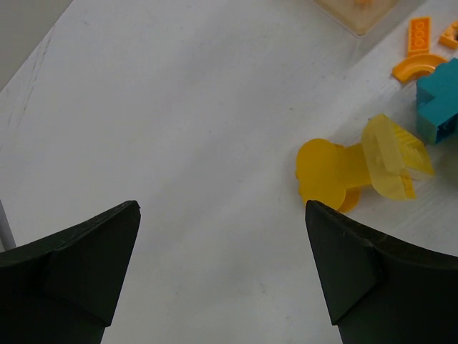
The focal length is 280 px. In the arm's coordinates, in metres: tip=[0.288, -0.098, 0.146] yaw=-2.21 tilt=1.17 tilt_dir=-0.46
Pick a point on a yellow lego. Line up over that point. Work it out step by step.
Yellow lego: pixel (390, 158)
Spot straight below the gripper: (280, 223)
Gap right in the image ≈ 0.089 m
Gap up in the image ≈ 0.028 m
Image right, in the arm's axes = (cos(yaw), sin(yaw)) = (cos(-2.21), sin(-2.21)) = (-0.597, -0.803)
Image up, in the arm's axes = (-sin(yaw), cos(yaw)) = (0.803, -0.597)
Move = gap right · image right + gap up · image up = 0.089 · (-0.597, -0.803) + 0.028 · (0.803, -0.597) = (-0.031, -0.088) m
New position = tip + move = (0.288, -0.098) + (-0.031, -0.088) = (0.257, -0.186) m
Distance to move = √((-0.031)² + (-0.088)²) = 0.093 m
Lined up before the move (within 0.02 m)? 0.093 ≥ 0.02, so no
